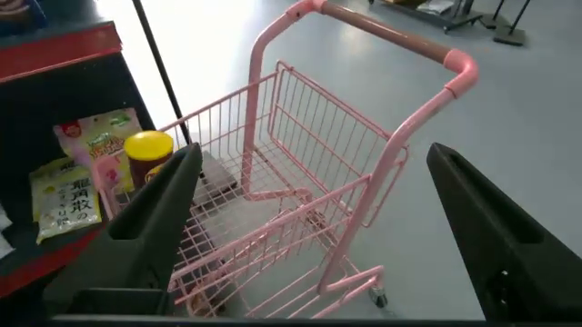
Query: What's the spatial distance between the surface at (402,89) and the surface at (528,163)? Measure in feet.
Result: In the real scene, the surface at (402,89) and the surface at (528,163) are separated by 2.7 feet, point to point.
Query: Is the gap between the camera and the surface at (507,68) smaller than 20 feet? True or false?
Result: true
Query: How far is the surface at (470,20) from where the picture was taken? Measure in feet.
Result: The distance between the lens and the surface at (470,20) is 8.5 feet.
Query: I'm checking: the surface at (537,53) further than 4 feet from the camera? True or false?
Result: true
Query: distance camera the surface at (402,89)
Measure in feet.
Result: The z-distance from the camera to the surface at (402,89) is 6.6 feet.
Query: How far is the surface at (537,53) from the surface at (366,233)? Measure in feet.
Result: A straight line from the surface at (537,53) to the surface at (366,233) would be 7.5 feet long.
